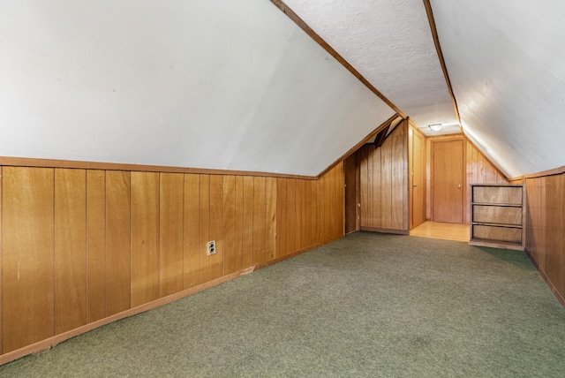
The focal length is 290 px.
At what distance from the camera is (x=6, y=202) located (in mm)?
1352

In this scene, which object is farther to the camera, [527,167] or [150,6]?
[527,167]

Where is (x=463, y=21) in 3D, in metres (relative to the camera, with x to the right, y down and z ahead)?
(0.96, -0.89, 1.54)

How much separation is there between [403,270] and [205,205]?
6.31 feet

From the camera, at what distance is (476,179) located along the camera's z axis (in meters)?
5.74

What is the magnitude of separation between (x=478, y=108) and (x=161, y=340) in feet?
10.8

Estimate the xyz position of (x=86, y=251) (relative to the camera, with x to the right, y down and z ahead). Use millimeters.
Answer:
(-1101, 349, 1612)

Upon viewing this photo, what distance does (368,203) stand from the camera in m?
5.11

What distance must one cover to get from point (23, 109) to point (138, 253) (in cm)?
100

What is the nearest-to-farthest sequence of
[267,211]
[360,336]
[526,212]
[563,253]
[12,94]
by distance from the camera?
1. [12,94]
2. [360,336]
3. [563,253]
4. [267,211]
5. [526,212]

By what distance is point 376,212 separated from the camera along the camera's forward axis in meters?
5.02

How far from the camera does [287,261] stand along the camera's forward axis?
307cm

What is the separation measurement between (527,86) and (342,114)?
1538 mm

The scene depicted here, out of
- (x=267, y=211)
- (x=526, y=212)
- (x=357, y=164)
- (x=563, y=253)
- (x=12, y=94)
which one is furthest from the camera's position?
(x=357, y=164)

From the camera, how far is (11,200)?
53.7 inches

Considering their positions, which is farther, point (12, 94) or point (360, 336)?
point (360, 336)

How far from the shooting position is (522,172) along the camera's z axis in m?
3.54

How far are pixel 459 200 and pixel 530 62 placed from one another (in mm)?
5242

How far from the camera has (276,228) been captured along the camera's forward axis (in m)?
3.05

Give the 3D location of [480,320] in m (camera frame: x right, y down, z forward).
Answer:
(1.20, 0.79, 1.74)

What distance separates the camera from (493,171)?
5.57 metres

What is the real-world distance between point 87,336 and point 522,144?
11.5ft

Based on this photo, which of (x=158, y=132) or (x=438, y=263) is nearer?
(x=158, y=132)
